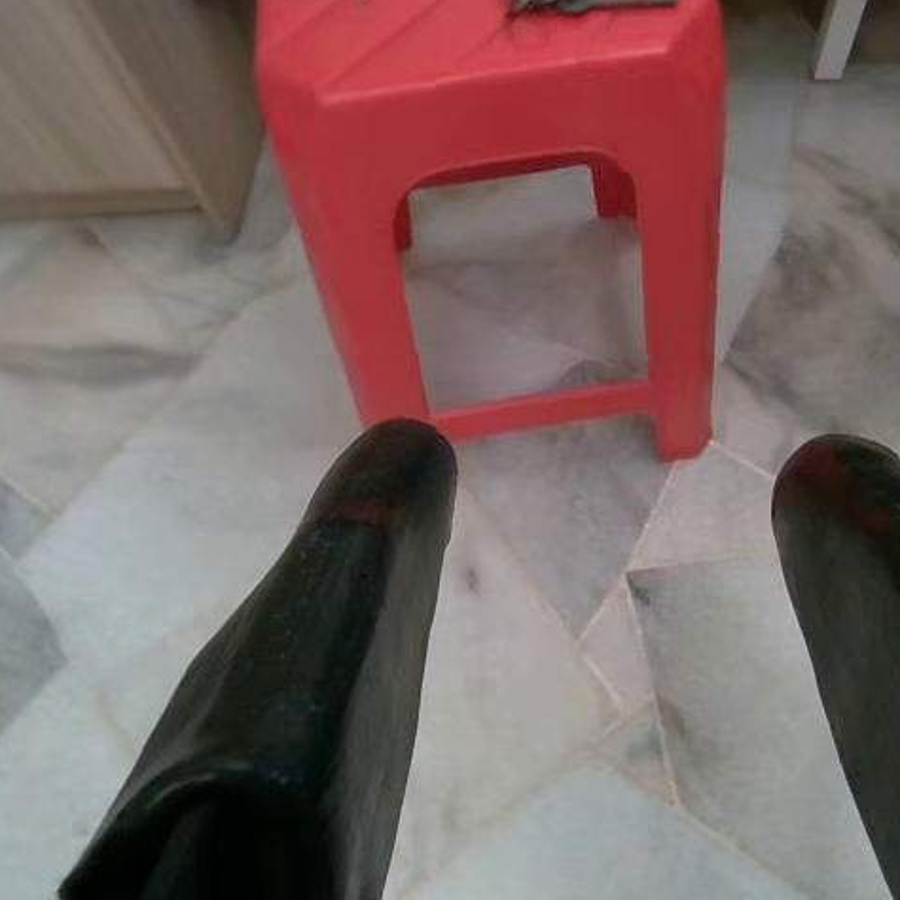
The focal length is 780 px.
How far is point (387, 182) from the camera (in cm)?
45.0
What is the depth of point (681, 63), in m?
0.423
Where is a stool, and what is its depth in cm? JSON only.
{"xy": [501, 88], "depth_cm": 41.4}
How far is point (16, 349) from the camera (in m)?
0.898
